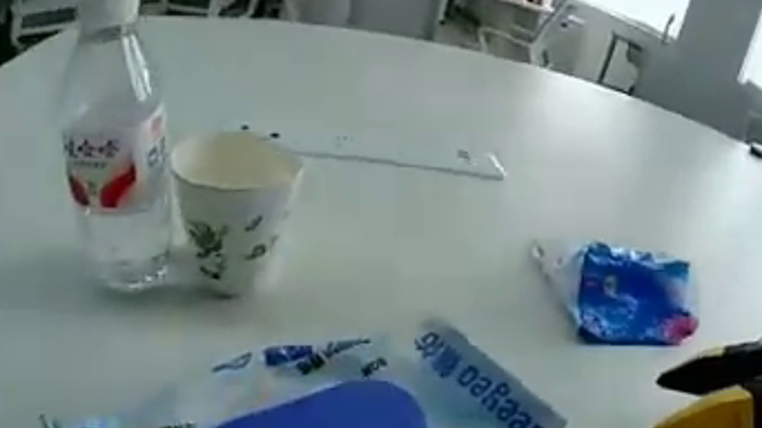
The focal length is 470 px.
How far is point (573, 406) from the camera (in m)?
0.257
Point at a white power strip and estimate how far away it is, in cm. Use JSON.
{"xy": [324, 146], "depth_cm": 44.8}
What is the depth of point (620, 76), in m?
2.620
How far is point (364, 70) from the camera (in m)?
0.670
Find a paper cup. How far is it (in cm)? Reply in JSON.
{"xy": [223, 250], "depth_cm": 24.9}
